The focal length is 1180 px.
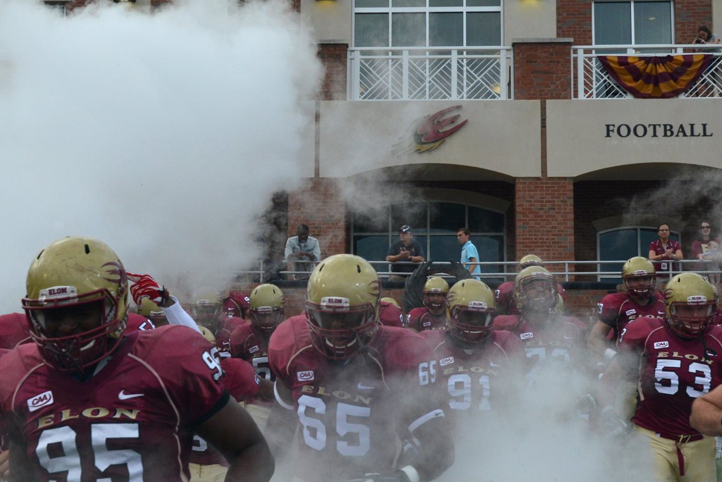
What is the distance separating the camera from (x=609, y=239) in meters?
18.6

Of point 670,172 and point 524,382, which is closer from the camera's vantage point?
point 524,382

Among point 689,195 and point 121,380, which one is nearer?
point 121,380

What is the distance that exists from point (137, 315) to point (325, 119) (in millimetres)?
11087

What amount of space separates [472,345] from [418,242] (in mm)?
11909

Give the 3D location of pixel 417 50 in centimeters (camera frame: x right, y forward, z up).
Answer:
(79, 1695, 270)

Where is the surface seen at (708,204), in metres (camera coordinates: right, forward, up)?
(5.07, 17.66, 0.53)

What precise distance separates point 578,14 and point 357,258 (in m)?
15.2

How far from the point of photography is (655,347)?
7469 millimetres

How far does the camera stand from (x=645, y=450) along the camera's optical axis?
7.31 meters

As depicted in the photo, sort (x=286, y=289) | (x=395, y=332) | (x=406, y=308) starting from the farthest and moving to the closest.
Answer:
(x=286, y=289), (x=406, y=308), (x=395, y=332)

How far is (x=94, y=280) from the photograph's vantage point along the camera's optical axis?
3.51 metres

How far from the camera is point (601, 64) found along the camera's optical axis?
1735 centimetres

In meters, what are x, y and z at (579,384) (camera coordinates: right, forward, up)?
(1.36, 7.46, -0.90)

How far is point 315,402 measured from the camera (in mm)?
5075

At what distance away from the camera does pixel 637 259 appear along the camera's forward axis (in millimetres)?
9097

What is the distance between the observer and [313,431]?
5.09 meters

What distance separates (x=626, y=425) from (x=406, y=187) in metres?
11.0

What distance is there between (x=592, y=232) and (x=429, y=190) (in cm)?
258

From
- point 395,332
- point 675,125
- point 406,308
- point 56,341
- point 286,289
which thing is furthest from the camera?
point 675,125

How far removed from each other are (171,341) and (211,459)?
3.64m

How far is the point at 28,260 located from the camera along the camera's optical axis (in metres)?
11.6
